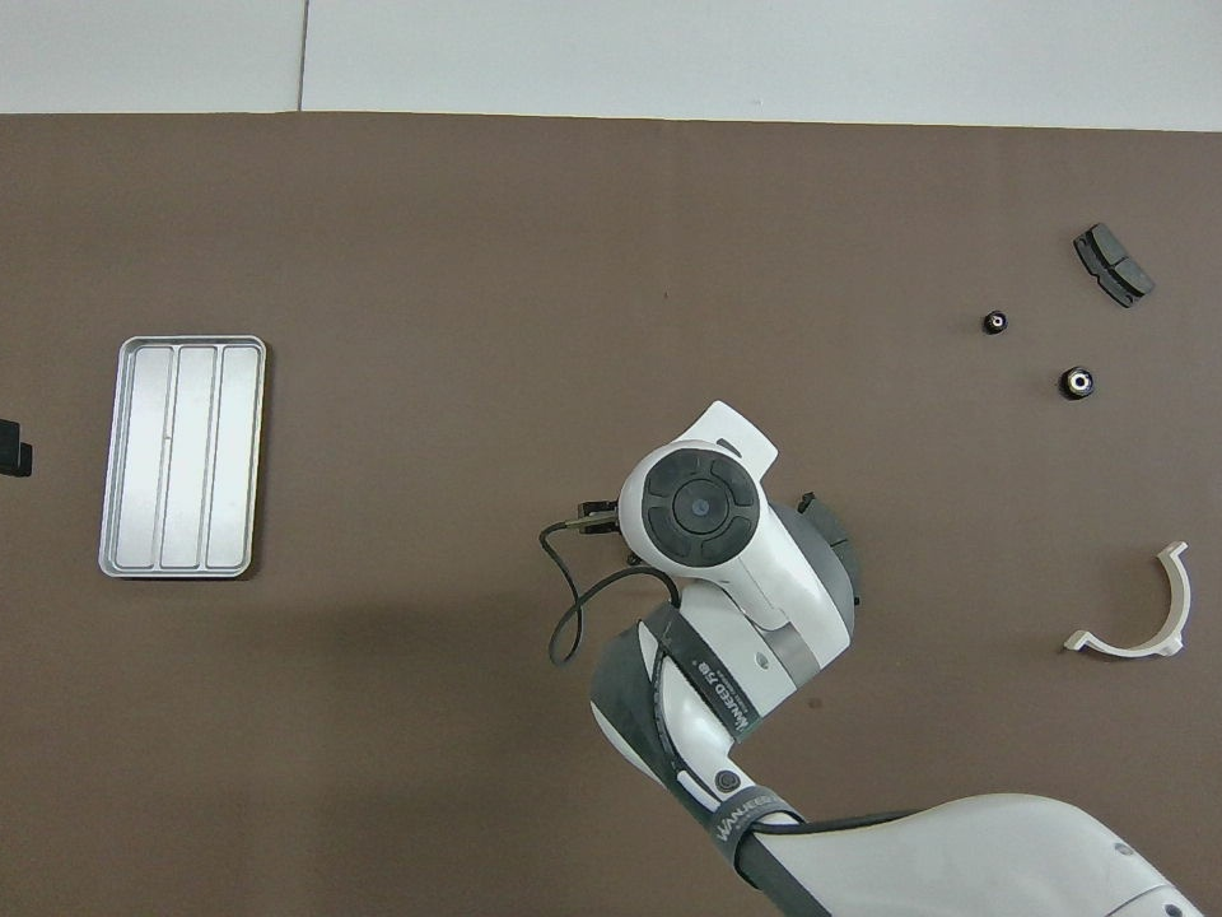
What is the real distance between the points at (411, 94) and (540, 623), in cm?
57.6
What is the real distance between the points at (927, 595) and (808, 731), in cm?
17.7
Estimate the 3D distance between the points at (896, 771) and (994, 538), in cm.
25.0
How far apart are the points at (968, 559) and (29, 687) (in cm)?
92.2
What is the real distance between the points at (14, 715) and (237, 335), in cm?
41.7
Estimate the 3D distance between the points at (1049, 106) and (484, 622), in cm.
80.7
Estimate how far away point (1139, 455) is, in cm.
88.7
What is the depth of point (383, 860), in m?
0.825
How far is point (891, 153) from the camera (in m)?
0.930
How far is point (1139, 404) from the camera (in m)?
0.892
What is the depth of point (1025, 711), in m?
0.852
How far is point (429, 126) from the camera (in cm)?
92.7
